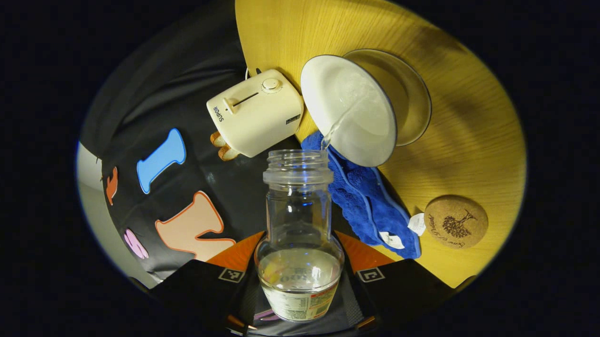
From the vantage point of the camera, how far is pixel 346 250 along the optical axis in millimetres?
92

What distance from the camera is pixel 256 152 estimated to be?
36.6 cm

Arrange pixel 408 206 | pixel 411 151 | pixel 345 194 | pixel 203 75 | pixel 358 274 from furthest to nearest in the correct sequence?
pixel 203 75 → pixel 345 194 → pixel 408 206 → pixel 411 151 → pixel 358 274

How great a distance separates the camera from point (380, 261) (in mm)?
70

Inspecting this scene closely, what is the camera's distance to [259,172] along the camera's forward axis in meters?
0.418

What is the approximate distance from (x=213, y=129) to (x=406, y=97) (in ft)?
1.608

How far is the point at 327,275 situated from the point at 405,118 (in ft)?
0.513

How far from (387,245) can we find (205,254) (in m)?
0.505

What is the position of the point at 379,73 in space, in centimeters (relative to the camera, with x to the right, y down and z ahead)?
(6.6, -9.1, 9.0)

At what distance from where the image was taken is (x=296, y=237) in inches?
3.32

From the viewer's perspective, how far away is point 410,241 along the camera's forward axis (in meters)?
0.175

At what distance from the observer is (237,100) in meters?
0.224

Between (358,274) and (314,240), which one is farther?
(314,240)

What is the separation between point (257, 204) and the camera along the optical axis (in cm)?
39.8

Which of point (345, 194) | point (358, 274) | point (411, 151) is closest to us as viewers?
point (358, 274)

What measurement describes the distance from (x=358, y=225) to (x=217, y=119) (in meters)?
0.389

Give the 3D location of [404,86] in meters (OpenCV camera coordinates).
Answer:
(0.093, -0.084, 0.092)

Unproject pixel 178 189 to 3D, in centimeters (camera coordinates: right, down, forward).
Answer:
(-40.9, 7.8, 38.5)

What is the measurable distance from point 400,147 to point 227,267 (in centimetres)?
20.7

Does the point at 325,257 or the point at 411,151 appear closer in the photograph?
the point at 325,257

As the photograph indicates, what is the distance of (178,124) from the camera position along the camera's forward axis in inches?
14.90

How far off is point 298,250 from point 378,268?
52mm

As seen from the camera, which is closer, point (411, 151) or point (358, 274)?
point (358, 274)
